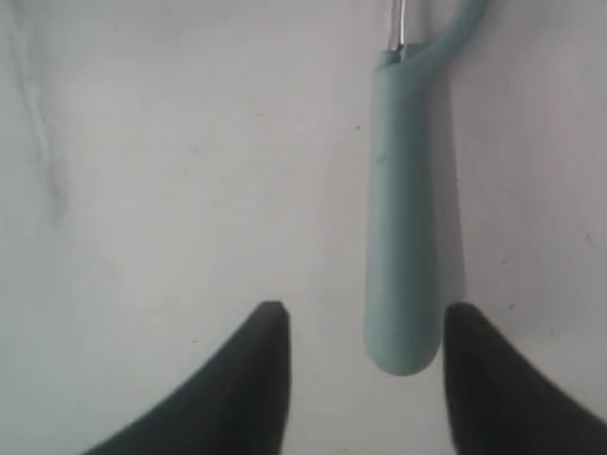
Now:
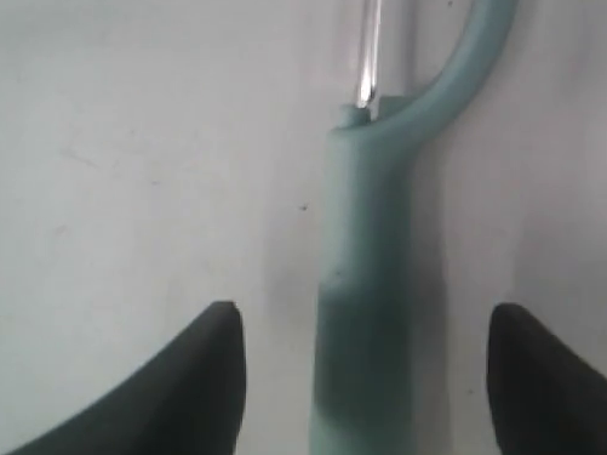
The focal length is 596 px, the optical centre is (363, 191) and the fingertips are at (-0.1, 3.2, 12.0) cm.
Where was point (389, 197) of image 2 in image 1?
[414, 110]
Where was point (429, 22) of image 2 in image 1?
out of view
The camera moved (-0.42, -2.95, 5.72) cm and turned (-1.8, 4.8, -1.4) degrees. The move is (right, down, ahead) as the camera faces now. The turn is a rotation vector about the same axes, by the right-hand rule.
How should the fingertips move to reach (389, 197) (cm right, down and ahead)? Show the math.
In image 1: (414, 110)
Lens distortion: small
Without the rotation = (414, 110) rotated by (1.8, -4.8, 1.4) degrees = (366, 92)
Disparity in y = 92 - 197 = -105 px
Pixels from centre = 92 - 191 = -99 px
Depth = (focal length * move down - pixels from centre * move ahead) / disparity = (596 * (-2.95) - (-99) * 5.72) / (-105) = (-1758.2 - (-566.28)) / (-105) = -1191.92 / (-105) = 11.4 cm
Right of the camera = (x - centre x) * depth / focal length = (389 - 363) * 11.4 / 596 = 0.5 cm
Down from the camera = (y - centre y) * depth / focal length = (197 - 191) * 11.4 / 596 = 0.1 cm
Offset = (right, down, depth) - fingertips = (0.5, 0.1, 11.4) - (-0.1, 3.2, 12.0) = (0.6, -3.1, -0.6) cm
If I closed now, would that point be between the fingertips? no
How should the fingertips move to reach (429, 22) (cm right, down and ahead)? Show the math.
In image 1: out of view, so can't triangulate
Depth ≈ 11.8 cm
Right of the camera = (x - centre x) * depth / focal length = (429 - 363) * 11.8 / 596 = 1.3 cm
Down from the camera = (y - centre y) * depth / focal length = (22 - 191) * 11.8 / 596 = -3.3 cm
Offset = (right, down, depth) - fingertips = (1.3, -3.3, 11.8) - (-0.1, 3.2, 12.0) = (1.4, -6.5, -0.2) cm
If I closed now, would that point be between the fingertips? no
